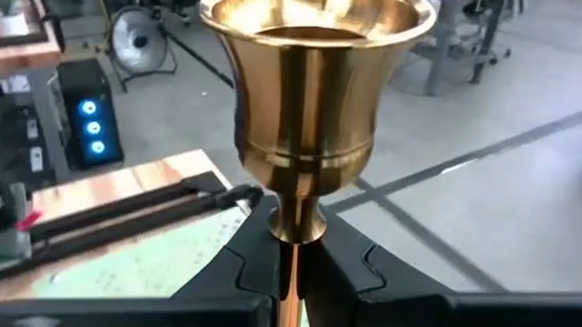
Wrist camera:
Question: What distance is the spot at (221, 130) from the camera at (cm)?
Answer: 259.1 cm

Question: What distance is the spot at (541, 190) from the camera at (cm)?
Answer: 218.5 cm

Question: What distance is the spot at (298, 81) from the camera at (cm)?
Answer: 6.4 cm

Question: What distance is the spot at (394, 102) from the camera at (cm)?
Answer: 303.5 cm

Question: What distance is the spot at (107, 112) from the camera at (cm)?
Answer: 197.5 cm

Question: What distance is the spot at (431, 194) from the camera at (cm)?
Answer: 210.4 cm

